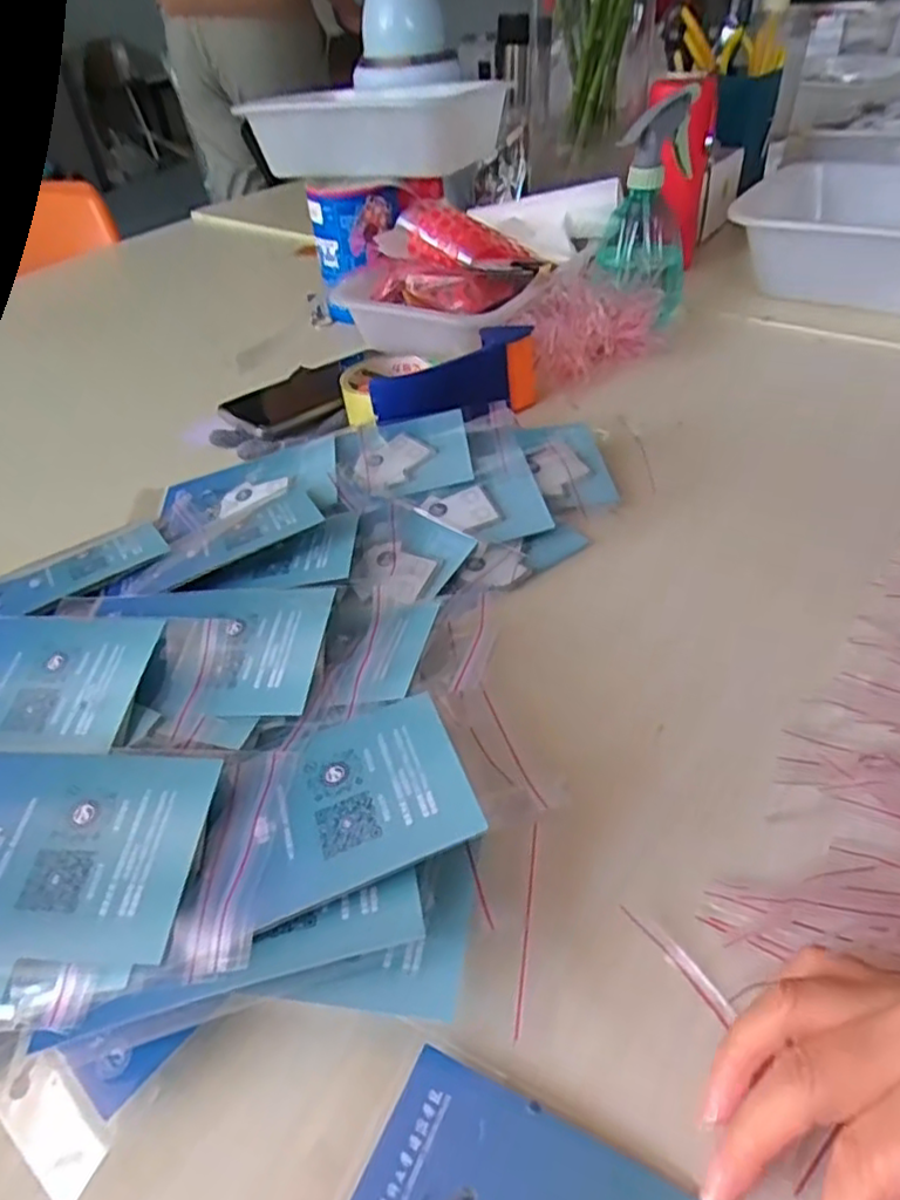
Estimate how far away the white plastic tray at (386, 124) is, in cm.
73.3
